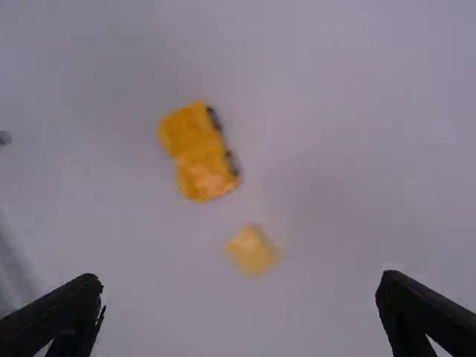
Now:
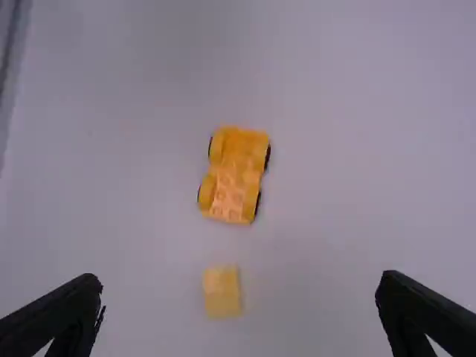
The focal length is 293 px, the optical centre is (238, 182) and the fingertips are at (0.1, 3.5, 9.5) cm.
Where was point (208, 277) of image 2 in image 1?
[233, 245]
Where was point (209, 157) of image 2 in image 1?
[169, 152]
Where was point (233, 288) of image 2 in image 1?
[261, 243]
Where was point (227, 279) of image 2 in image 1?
[252, 238]
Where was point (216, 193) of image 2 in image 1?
[194, 178]
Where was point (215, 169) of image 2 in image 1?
[179, 160]
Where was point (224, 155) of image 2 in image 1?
[177, 142]
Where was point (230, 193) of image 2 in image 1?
[203, 170]
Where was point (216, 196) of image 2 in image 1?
[195, 181]
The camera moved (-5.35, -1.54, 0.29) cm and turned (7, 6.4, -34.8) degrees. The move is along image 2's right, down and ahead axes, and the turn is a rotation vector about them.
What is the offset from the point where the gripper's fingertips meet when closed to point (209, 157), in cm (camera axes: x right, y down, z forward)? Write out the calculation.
Same point in image 1: (169, 152)
Lens distortion: small
Without the rotation = (169, 152) rotated by (-7, -6.4, 34.8) degrees = (156, 141)
Disparity in x = 156 - 209 = -53 px
Pixels from centre = 156 - 238 = -82 px
Depth = (focal length · move right - pixels from centre · move ahead) / disparity = (293 · (-5.35) - (-82) · 0.29) / (-53) = (-1567.55 - (-23.78)) / (-53) = -1543.77 / (-53) = 29.1 cm
Right of the camera = (x - centre x) · depth / focal length = (209 - 238) · 29.1 / 293 = -2.9 cm
Down from the camera = (y - centre y) · depth / focal length = (157 - 182) · 29.1 / 293 = -2.5 cm
From the fingertips = (right, down, depth) - fingertips = (-2.9, -2.5, 29.1) - (0.1, 3.5, 9.5) = (-3.0, -6.0, 19.6) cm
Between the fingers? no
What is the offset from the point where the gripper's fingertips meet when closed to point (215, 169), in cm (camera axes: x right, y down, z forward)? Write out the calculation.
Same point in image 1: (179, 160)
Lens distortion: small
Without the rotation = (179, 160) rotated by (-7, -6.4, 34.8) degrees = (160, 154)
Disparity in x = 160 - 215 = -55 px
Pixels from centre = 160 - 238 = -78 px
Depth = (focal length · move right - pixels from centre · move ahead) / disparity = (293 · (-5.35) - (-78) · 0.29) / (-55) = (-1567.55 - (-22.62)) / (-55) = -1544.93 / (-55) = 28.1 cm
Right of the camera = (x - centre x) · depth / focal length = (215 - 238) · 28.1 / 293 = -2.2 cm
Down from the camera = (y - centre y) · depth / focal length = (169 - 182) · 28.1 / 293 = -1.2 cm
From the fingertips = (right, down, depth) - fingertips = (-2.2, -1.2, 28.1) - (0.1, 3.5, 9.5) = (-2.3, -4.7, 18.6) cm
Between the fingers? no
